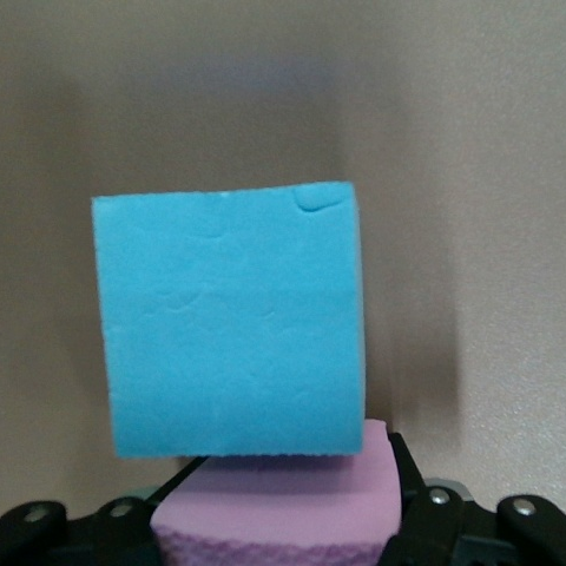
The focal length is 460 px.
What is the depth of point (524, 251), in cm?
14.9
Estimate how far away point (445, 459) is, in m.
0.16
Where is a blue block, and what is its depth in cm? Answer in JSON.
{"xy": [231, 289], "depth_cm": 10.1}
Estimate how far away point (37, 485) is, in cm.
17.7
